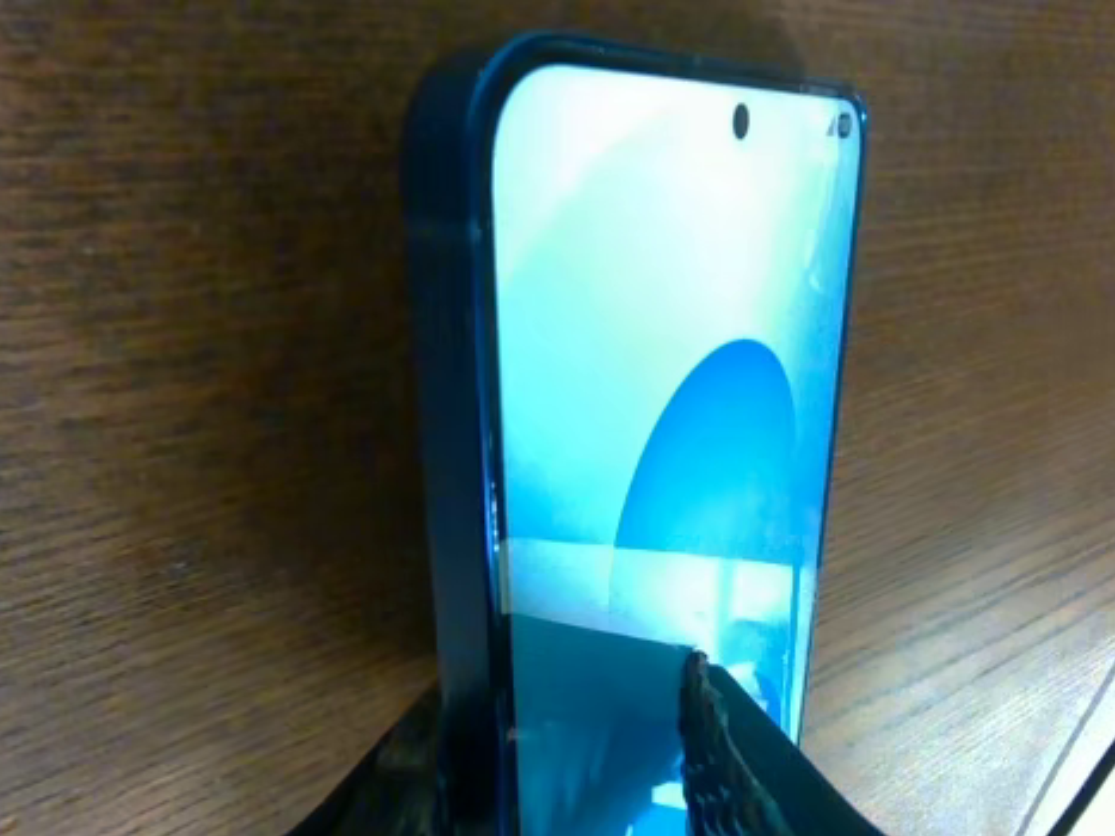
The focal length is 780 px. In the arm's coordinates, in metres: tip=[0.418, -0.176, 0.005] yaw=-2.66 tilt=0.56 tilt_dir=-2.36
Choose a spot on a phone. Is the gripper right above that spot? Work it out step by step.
Phone: at (633, 177)
Going straight down, the gripper lands at: (583, 705)
Offset right in the image ≈ 0.002 m
Offset up in the image ≈ 0.062 m
Image right, in the arm's axes = (cos(yaw), sin(yaw)) = (cos(-2.66), sin(-2.66)) = (-0.886, -0.463)
Image up, in the arm's axes = (-sin(yaw), cos(yaw)) = (0.463, -0.886)
Move = offset right * image right + offset up * image up = 0.002 * (-0.886, -0.463) + 0.062 * (0.463, -0.886) = (0.027, -0.056) m
New position = tip + move = (0.418, -0.176) + (0.027, -0.056) = (0.445, -0.232) m
Length of the move = sqrt(0.027^2 + (-0.056)^2) = 0.062 m
Lined up (within 0.02 m)? 0.062 >= 0.02, so no
